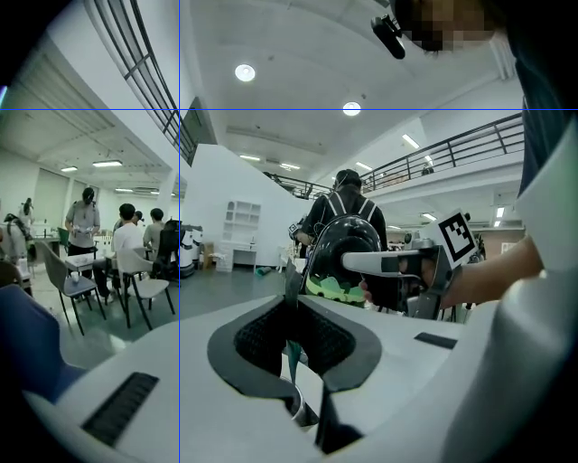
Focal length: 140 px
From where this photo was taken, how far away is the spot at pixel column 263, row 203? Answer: 4.43 meters.
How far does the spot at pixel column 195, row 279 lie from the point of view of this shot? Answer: 2.69 meters.
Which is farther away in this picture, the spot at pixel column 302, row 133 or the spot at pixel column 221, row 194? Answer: The spot at pixel column 302, row 133.
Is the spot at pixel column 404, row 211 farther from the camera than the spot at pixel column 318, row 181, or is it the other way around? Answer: The spot at pixel column 318, row 181.
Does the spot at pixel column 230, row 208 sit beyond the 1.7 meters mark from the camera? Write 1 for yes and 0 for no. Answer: 1
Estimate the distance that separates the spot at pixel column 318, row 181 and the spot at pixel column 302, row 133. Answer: 4.18 meters.
